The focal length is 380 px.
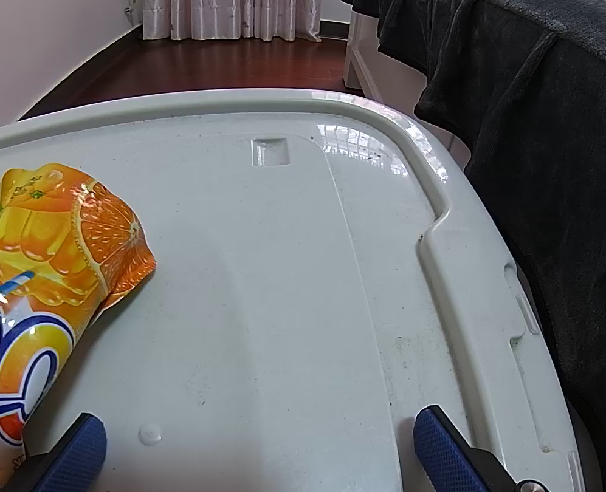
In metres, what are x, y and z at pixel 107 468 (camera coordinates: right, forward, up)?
(-0.058, 0.086, -0.065)

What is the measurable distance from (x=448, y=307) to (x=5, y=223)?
0.523 ft

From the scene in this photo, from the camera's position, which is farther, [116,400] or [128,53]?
[128,53]

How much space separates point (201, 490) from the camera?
0.283ft

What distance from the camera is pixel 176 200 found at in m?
0.169

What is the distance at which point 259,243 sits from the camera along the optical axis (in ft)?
0.504

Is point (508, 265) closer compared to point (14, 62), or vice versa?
point (508, 265)

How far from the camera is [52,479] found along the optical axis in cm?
5.9

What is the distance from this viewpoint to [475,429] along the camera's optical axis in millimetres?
106

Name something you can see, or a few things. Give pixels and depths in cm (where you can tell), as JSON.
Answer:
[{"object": "orange snack bag", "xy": [13, 329], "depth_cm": 7.7}, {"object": "dark blanket", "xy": [590, 164]}, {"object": "bare lid", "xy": [287, 287], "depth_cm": 14.0}]

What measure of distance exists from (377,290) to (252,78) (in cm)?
129.0

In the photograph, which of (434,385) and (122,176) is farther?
(122,176)

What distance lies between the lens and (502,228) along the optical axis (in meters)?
0.235

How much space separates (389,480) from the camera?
0.307 ft

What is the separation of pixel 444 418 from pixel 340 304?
5.7 cm

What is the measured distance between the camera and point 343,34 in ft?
5.471

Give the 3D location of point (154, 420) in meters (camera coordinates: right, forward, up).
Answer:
(-0.045, 0.099, -0.053)

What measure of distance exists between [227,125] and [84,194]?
0.123 meters
